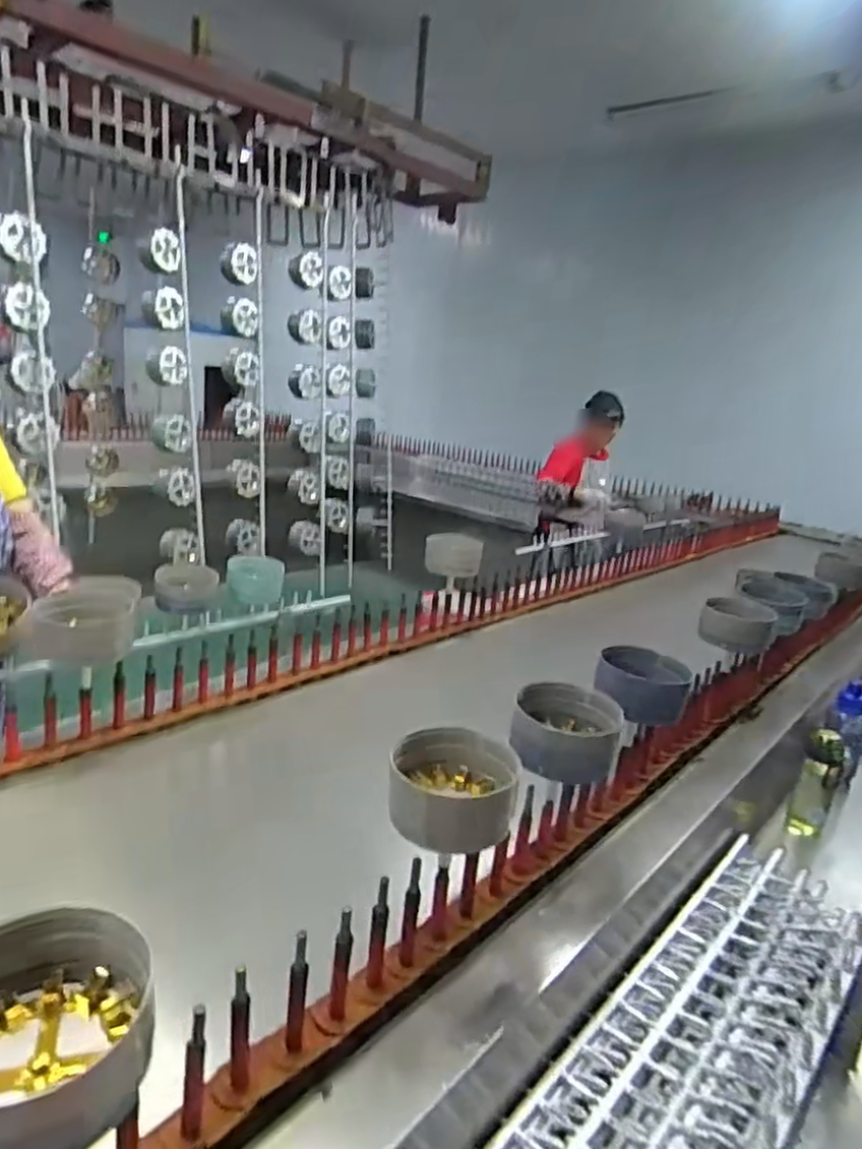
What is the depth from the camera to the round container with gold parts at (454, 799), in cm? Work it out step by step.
Edges: (388, 789), (519, 789)
True size across the line of sight ≈ 14.3 cm
Size in pixels = 519 − 388 = 131 px
Focal length ≈ 700 px
Depth = focal length × true size ÷ size in pixels = 700 × 14.3 ÷ 131 = 76.4 cm
